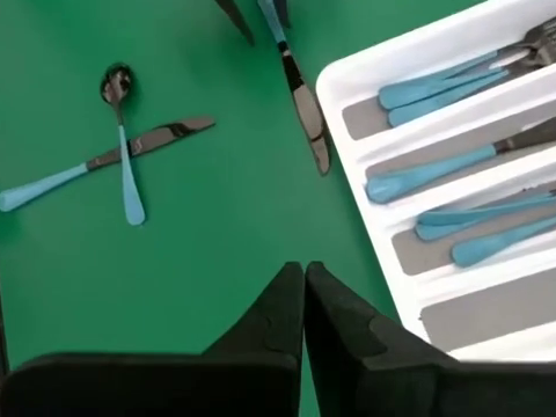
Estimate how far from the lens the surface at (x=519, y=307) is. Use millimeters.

268 millimeters

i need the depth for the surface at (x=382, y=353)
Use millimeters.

59 millimeters

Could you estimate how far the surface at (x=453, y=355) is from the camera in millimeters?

270 millimeters

